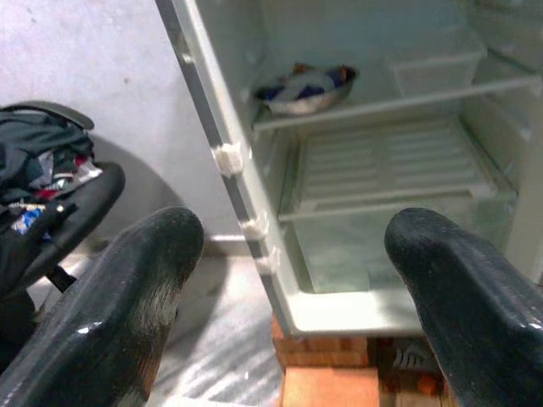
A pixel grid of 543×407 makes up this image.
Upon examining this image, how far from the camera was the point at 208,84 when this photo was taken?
411 mm

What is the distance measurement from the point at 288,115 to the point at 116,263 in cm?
48.0

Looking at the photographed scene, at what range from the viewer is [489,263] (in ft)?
0.211

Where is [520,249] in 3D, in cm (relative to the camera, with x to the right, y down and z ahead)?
(39.6, 7.5, 54.7)

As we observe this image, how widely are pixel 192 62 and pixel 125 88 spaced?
0.657 m

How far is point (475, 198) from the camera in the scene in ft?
1.777

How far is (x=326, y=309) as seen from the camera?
725 mm

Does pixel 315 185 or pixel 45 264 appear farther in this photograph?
pixel 45 264

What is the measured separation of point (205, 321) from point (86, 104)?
2.432 feet

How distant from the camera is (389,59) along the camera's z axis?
0.480 meters

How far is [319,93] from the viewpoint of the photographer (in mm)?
498

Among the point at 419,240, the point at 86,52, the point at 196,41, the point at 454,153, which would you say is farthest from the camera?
the point at 86,52

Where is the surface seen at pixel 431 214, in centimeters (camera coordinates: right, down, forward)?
(4.1, 0.3, 8.9)

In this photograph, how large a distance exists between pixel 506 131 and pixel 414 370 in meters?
0.581

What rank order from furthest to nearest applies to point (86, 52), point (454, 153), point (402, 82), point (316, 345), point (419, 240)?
1. point (86, 52)
2. point (316, 345)
3. point (454, 153)
4. point (402, 82)
5. point (419, 240)

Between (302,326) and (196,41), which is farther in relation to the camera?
(302,326)

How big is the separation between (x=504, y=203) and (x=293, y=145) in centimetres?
42.8

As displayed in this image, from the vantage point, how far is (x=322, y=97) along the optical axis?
0.491 metres

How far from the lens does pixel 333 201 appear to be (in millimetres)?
601

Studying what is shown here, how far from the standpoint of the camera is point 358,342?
0.740 meters

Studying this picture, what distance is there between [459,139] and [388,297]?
1.118ft

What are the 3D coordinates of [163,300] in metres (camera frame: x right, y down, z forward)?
(-0.024, 0.021, 0.075)

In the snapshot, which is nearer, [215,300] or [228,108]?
[228,108]
